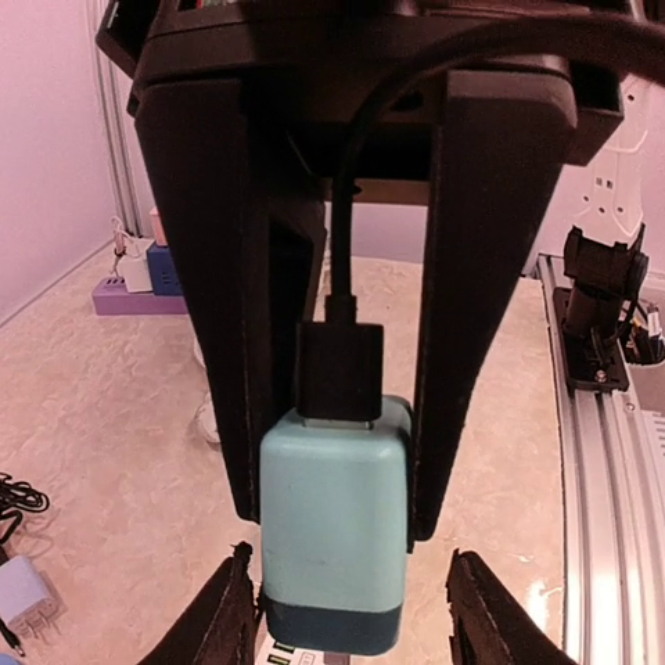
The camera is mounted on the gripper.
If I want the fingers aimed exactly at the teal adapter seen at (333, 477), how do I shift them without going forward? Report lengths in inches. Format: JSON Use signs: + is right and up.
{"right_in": -0.1, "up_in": 1.3}

